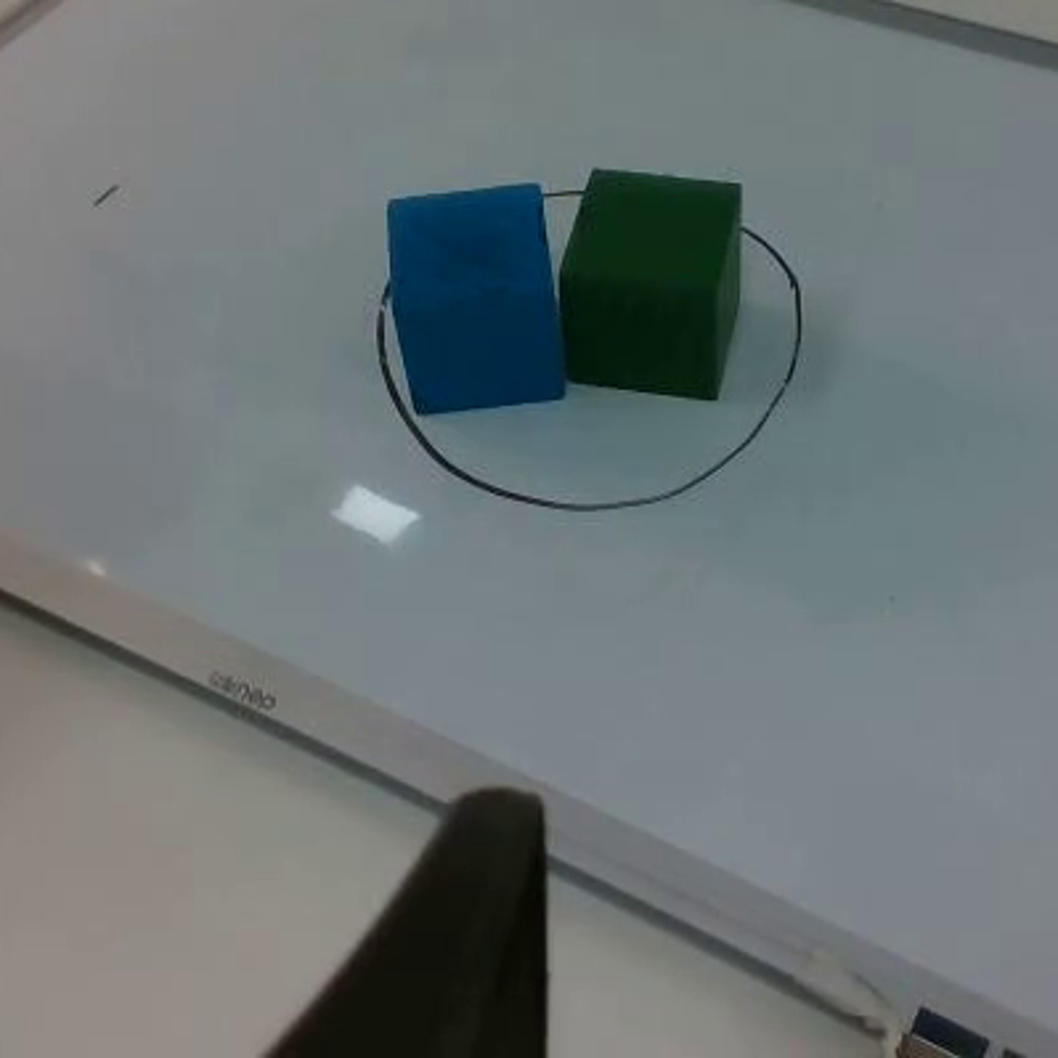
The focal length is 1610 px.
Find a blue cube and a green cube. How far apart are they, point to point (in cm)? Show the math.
Blue cube: at (468, 250), depth: about 49.0 cm
Green cube: at (650, 274), depth: about 47.9 cm
Difference across the image: about 5.6 cm
Depth difference = 49.0 - 47.9 = 1.1 cm
Straight-line distance = sqrt(difference across the image^2 + depth difference^2) = sqrt(5.6^2 + 1.1^2) = 5.7 cm
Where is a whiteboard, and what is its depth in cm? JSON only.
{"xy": [857, 701], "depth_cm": 44.1}
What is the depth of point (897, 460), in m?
0.496
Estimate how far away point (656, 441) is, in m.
0.505
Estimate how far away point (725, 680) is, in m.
0.447
